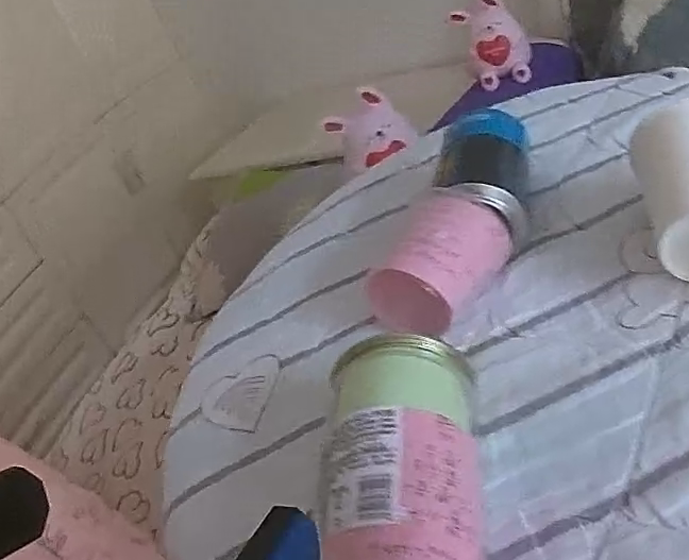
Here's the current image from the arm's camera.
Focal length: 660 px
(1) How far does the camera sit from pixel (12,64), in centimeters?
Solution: 174.4
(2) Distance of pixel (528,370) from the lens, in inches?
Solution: 12.5
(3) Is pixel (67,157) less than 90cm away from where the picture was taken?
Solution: no
